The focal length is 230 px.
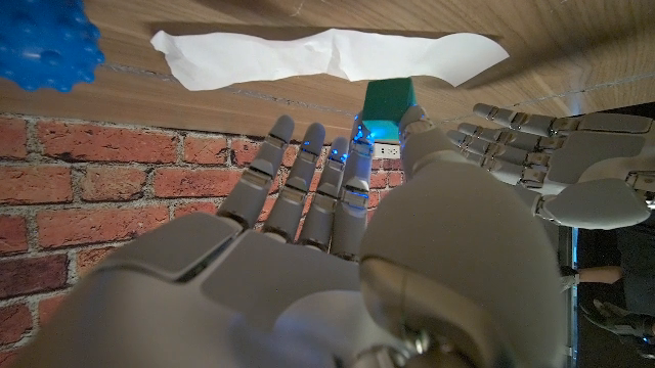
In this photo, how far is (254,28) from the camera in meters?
0.179

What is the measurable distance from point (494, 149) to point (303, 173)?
264 millimetres

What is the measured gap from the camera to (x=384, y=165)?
92.3 cm

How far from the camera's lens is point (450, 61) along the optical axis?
0.236 meters

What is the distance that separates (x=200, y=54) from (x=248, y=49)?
0.040 metres

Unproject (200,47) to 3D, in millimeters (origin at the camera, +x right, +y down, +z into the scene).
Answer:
(-107, -109, 185)

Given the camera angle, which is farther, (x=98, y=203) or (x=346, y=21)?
(x=98, y=203)

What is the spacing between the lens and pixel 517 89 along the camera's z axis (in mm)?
333

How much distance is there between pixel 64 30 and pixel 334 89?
240mm

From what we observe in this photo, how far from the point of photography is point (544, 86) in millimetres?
331

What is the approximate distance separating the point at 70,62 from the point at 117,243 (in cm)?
42.6

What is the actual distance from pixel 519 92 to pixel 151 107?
56.1 centimetres

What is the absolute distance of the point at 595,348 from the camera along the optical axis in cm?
137.5

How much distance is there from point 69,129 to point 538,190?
69.2 cm

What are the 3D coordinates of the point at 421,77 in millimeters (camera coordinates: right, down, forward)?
(111, -131, 281)

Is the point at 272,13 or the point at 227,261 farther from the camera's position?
the point at 272,13

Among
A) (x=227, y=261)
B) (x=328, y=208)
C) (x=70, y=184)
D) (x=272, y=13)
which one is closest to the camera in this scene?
(x=227, y=261)

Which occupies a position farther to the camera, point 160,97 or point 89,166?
point 89,166

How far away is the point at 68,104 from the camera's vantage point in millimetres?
320

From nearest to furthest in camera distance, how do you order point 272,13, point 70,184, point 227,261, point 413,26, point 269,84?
1. point 227,261
2. point 272,13
3. point 413,26
4. point 269,84
5. point 70,184

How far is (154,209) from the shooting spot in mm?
462

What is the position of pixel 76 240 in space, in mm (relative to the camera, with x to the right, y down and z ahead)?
(-446, 79, 397)

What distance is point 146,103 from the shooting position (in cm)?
33.0
